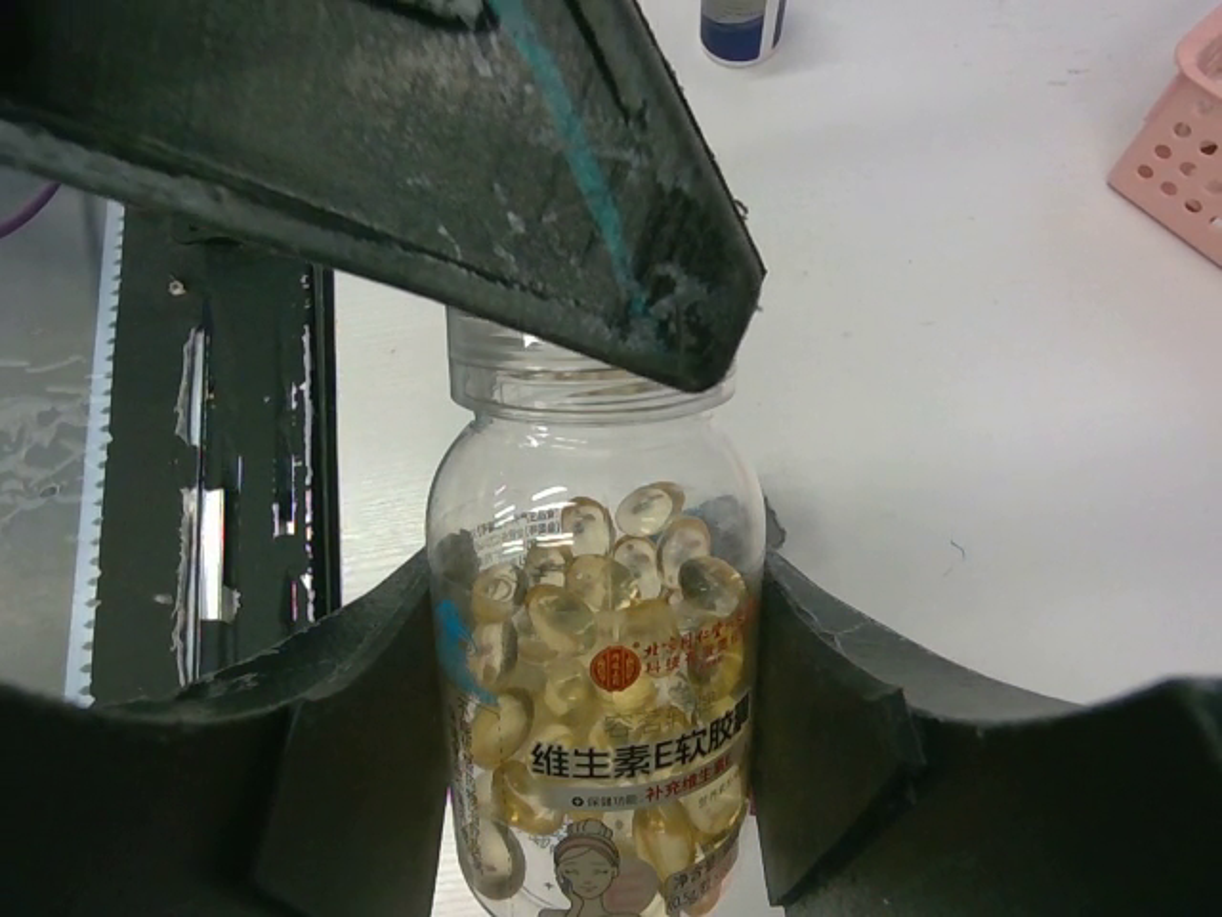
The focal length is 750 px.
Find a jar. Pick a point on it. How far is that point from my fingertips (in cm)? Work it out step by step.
Where the fingertips would meet: pixel (601, 545), depth ≈ 14.9 cm
Jar: pixel (596, 514), depth ≈ 8.7 cm
Ahead = object depth - fingertip depth = 8.7 - 14.9 = -6.2 cm
Right of the fingertips ≈ 0.0 cm
Down from the fingertips ≈ -1.1 cm
Total distance = √(ahead² + right² + down²) = √((-6.2)² + 0.0² + (-1.1)²) = 6.3 cm
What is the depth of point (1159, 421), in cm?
37.3
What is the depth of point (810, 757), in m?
0.088
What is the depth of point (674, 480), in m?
0.089
